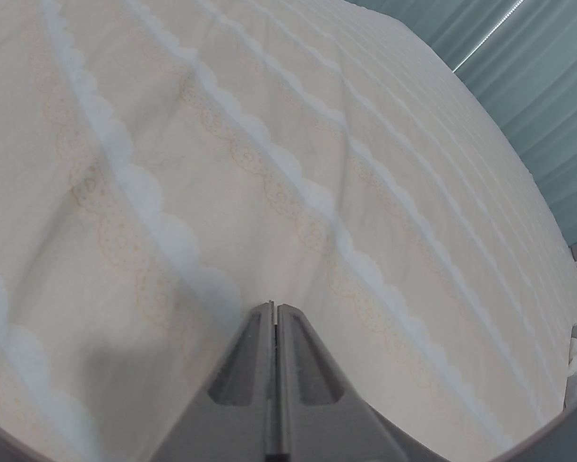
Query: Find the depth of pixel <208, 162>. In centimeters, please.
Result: 12.1 centimetres.
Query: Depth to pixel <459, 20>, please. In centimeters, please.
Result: 81.5 centimetres.
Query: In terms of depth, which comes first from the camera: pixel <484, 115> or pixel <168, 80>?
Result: Pixel <168, 80>.
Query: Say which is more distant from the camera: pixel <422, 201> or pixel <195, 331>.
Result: Pixel <422, 201>.
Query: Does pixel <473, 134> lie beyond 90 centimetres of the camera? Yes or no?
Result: No.
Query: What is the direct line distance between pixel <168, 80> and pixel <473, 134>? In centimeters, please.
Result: 58.1 centimetres.
